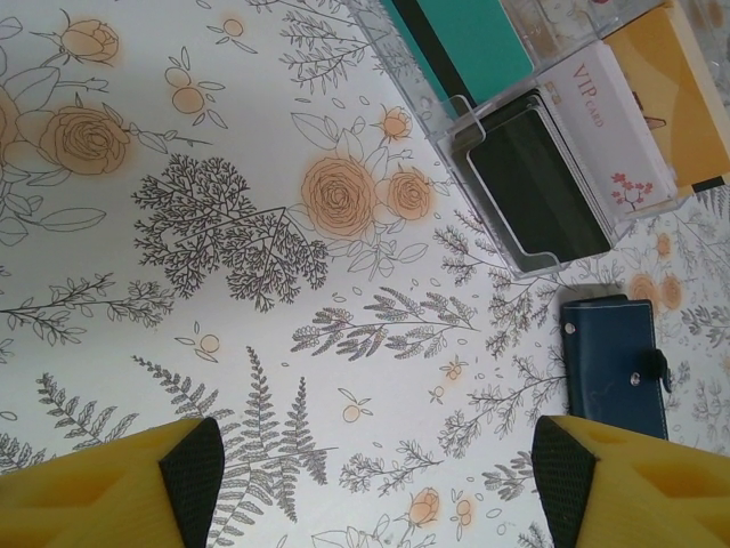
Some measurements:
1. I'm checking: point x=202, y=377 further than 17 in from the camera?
No.
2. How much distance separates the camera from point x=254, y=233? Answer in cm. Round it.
20 cm.
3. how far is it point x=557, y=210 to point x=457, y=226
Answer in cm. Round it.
5 cm.
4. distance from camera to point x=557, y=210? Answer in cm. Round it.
23 cm.
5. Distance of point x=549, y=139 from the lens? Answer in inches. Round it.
9 in.
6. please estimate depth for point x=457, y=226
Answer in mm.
253 mm.
